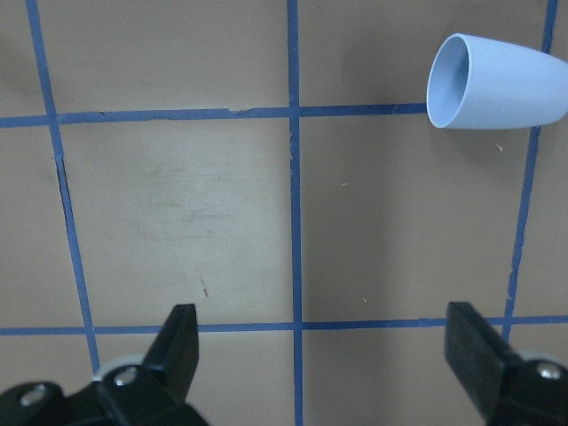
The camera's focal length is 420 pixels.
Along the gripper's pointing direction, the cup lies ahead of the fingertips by twenty centimetres.
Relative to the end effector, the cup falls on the right.
